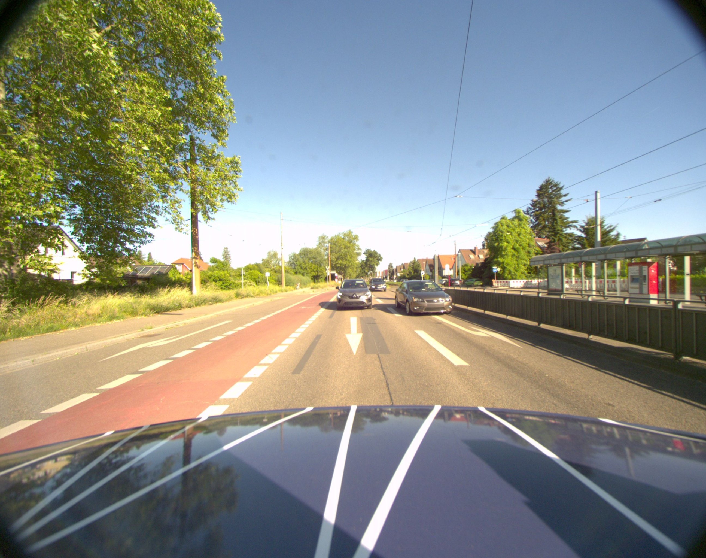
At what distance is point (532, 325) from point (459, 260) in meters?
71.0

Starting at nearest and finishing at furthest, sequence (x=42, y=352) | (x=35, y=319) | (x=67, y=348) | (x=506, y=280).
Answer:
(x=42, y=352), (x=67, y=348), (x=35, y=319), (x=506, y=280)

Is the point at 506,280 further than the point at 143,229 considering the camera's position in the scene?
Yes

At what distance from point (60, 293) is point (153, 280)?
20790mm

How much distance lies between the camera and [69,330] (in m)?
7.88

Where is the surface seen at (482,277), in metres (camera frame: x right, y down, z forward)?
(25.48, -0.84, 49.17)

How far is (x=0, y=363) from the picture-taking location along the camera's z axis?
5.27 meters

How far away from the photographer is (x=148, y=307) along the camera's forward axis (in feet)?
35.3

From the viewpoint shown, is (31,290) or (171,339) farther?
(31,290)

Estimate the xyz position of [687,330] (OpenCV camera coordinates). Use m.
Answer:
(5.00, 0.73, 3.72)

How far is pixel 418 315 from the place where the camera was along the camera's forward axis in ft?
34.7

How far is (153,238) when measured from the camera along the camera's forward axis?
13416 millimetres

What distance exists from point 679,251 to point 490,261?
38867 mm

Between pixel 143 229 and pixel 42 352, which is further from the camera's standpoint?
pixel 143 229

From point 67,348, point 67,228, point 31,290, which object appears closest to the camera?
point 67,348

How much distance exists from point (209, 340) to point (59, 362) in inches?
114

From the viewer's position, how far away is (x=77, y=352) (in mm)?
6033

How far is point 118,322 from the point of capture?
30.9 feet

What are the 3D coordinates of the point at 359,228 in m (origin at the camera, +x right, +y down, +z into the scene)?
(0.73, -7.17, 33.39)

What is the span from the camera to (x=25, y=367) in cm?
507

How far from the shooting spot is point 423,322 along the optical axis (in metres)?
9.16

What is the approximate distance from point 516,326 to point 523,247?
39252 millimetres

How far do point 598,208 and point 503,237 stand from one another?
44.6ft
